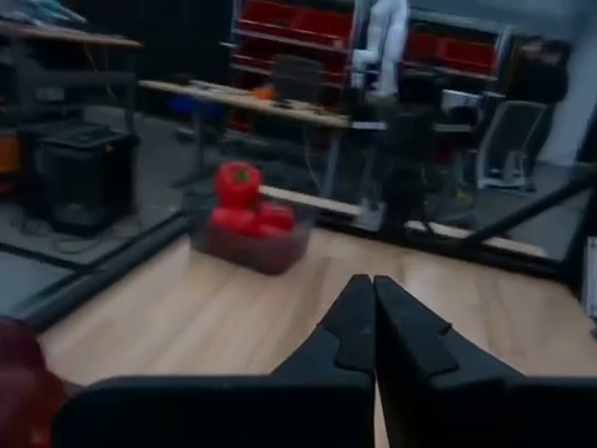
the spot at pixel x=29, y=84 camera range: 115.0 inches
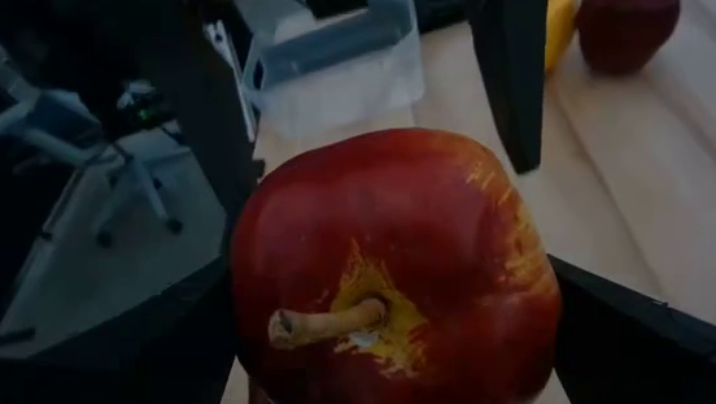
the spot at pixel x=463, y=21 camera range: 20.9 inches
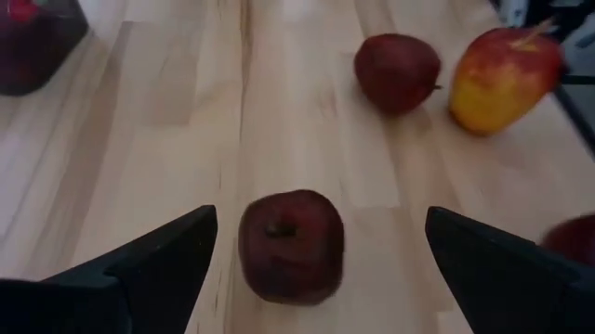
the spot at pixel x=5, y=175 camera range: 9.3 inches
